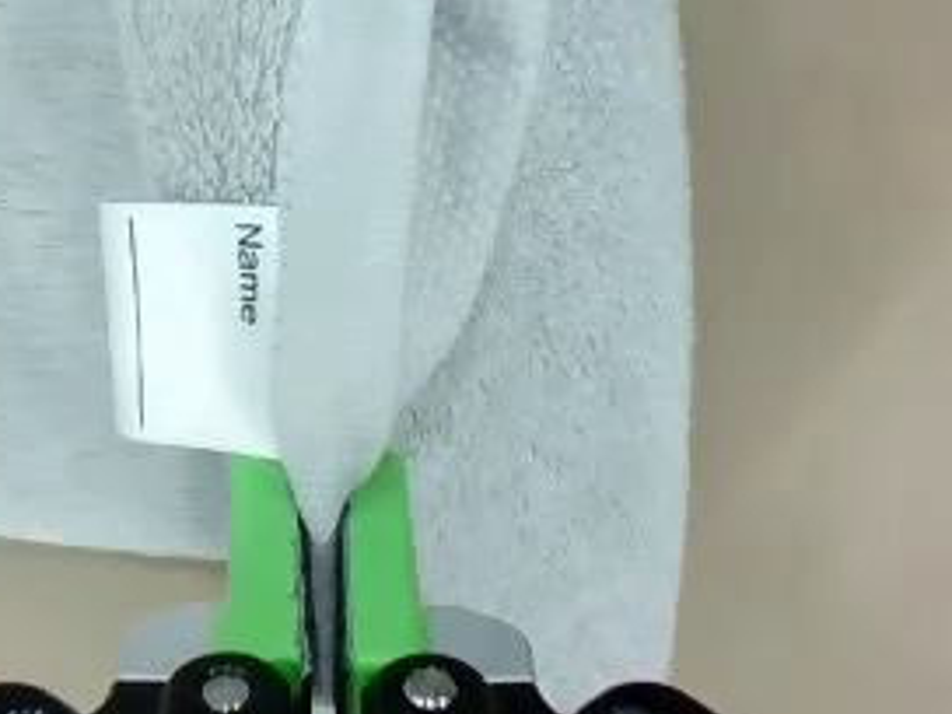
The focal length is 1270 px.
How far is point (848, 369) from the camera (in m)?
0.26
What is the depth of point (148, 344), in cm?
14.4
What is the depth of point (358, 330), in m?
0.13
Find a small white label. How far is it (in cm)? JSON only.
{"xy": [190, 267], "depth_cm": 14.1}
